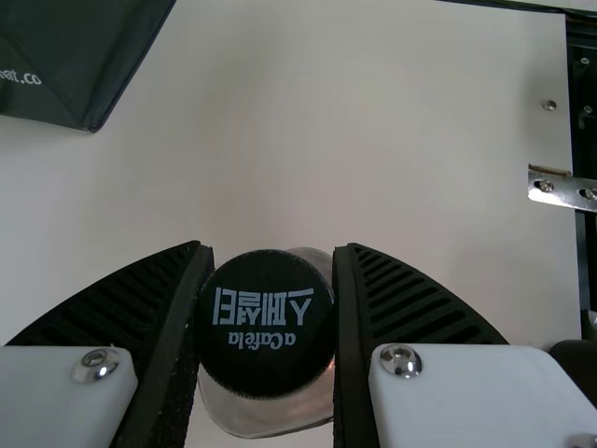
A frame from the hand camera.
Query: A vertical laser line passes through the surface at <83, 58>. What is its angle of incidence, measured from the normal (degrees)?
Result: 84 degrees
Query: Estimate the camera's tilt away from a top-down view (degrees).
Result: 24 degrees
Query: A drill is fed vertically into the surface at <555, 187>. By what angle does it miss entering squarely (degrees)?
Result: 1 degree
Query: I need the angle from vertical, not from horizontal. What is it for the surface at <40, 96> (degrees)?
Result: 11 degrees
